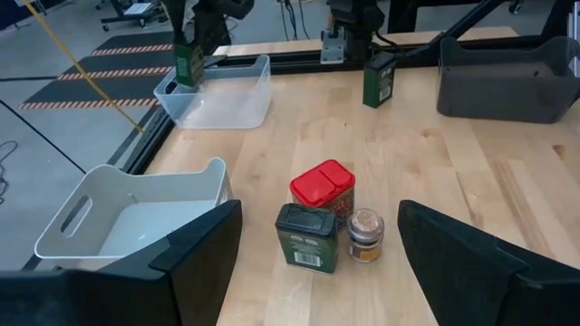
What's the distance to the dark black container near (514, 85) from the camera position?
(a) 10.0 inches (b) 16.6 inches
(b)
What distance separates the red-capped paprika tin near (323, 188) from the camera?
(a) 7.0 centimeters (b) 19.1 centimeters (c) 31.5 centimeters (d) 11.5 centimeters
(c)
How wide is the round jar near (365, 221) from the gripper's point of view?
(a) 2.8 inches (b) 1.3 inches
(b)
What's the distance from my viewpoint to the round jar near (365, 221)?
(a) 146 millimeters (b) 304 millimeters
(b)
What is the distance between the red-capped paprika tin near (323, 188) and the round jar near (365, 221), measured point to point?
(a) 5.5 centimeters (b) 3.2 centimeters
(a)
